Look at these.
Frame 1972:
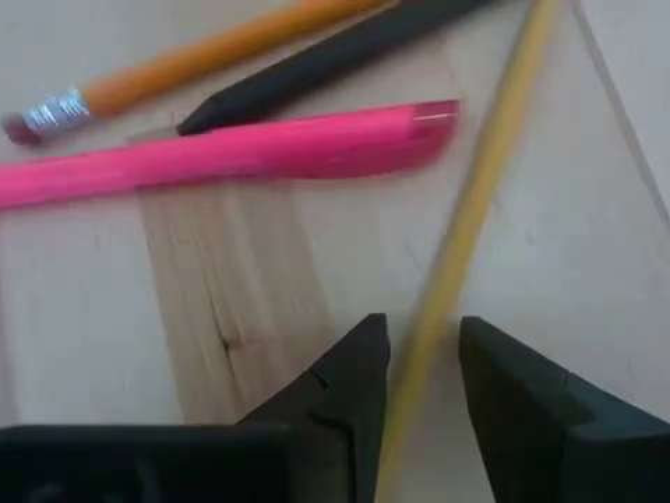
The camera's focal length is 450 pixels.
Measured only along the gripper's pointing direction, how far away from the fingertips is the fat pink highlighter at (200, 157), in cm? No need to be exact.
1 centimetre.
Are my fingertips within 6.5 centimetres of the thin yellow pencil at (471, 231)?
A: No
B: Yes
B
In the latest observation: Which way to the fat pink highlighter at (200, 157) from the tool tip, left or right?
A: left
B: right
A
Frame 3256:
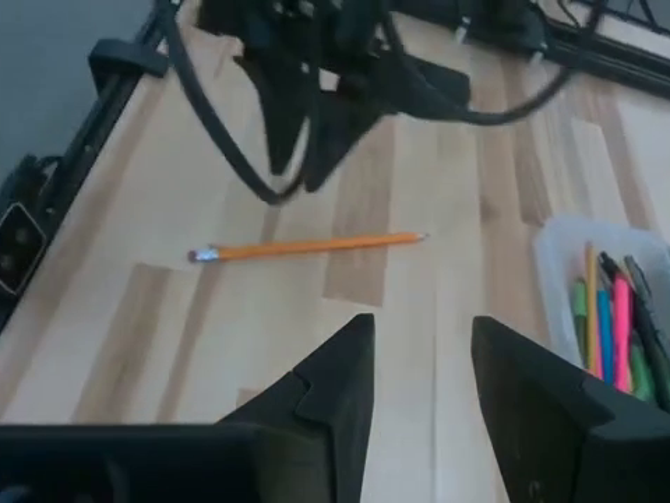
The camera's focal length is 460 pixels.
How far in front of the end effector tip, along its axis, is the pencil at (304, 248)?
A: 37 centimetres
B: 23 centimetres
B
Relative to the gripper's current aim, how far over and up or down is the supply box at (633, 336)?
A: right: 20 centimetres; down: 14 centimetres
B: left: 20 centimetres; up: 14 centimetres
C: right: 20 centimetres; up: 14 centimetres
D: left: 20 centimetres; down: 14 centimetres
A
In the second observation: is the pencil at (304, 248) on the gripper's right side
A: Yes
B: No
B
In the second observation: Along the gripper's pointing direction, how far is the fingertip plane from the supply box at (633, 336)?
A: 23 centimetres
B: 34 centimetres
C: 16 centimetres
A
